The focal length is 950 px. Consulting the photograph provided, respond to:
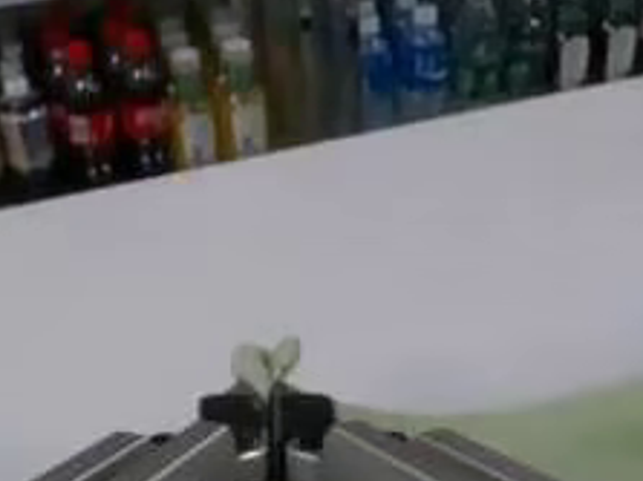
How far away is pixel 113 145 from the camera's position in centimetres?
124.0

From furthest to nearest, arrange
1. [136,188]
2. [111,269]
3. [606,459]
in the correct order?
[136,188], [111,269], [606,459]

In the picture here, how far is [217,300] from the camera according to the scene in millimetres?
415

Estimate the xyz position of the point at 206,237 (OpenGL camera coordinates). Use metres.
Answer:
(-0.056, 0.002, -0.455)

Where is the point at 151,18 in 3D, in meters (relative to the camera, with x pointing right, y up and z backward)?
(-0.247, 0.321, -1.341)

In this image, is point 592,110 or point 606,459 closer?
point 606,459

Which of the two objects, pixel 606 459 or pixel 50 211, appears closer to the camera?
pixel 606 459

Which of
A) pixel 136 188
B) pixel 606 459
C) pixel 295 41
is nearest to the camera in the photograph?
pixel 606 459

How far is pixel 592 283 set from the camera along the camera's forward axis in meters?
0.418

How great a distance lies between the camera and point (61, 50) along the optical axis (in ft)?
3.878

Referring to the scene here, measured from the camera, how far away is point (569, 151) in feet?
1.671

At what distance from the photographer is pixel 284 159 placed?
51.2 centimetres

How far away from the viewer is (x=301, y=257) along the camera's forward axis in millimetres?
440

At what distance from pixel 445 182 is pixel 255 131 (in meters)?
0.825

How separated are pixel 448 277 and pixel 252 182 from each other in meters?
0.125

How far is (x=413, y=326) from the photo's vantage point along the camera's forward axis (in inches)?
15.65

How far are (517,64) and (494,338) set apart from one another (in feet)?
3.495

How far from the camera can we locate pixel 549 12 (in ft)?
4.504

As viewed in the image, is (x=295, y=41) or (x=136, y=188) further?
(x=295, y=41)

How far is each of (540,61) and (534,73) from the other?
0.060ft

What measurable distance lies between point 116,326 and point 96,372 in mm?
29

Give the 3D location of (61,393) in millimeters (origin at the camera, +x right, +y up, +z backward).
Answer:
(-102, -60, -370)

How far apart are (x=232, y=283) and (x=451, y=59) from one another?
1008 mm
